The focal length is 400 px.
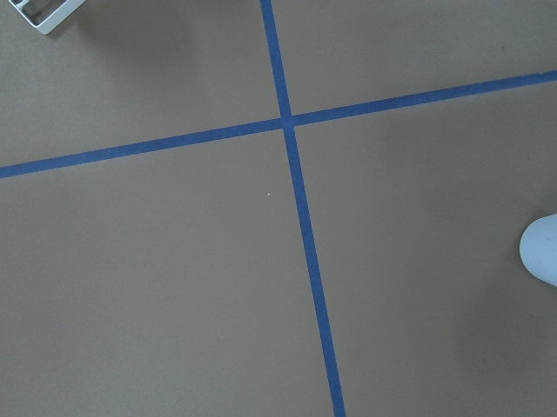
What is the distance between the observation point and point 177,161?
366mm

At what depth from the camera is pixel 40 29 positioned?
0.36 m

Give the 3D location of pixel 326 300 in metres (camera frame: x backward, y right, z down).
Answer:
(-0.362, 0.043, 0.080)

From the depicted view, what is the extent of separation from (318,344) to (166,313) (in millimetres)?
139

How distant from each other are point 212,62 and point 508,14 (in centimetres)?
27.3

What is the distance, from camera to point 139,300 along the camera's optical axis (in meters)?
0.36

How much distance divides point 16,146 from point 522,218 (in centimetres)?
46.1

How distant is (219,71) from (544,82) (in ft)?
0.96

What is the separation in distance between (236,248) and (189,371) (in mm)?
118

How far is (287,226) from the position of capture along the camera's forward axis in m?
0.36

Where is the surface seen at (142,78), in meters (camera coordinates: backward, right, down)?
(-0.368, -0.124, -0.121)

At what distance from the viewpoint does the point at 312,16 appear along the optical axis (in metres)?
0.37

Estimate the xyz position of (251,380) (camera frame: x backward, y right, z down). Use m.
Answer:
(-0.360, -0.025, 0.151)

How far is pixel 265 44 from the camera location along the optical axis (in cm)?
36.8

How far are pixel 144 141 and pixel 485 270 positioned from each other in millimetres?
327

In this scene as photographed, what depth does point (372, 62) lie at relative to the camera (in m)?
0.37

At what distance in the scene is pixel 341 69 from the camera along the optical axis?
367mm

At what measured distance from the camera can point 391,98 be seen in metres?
0.36
